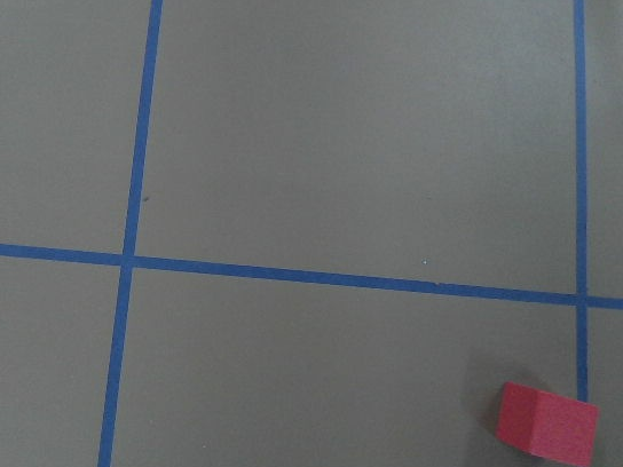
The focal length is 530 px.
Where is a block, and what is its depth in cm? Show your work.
Location: (546, 421)
Edges: (538, 457), (555, 394)
Size in pixels = √((555 − 538)² + (457 − 394)²) = 65 px
Real size ≈ 5.0 cm
Distance from the camera = focal length × real size / size in pixels = 530 × 5.0 / 65 = 40.8 cm
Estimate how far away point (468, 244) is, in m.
0.474
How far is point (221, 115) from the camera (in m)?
0.473
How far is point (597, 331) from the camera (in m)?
0.472
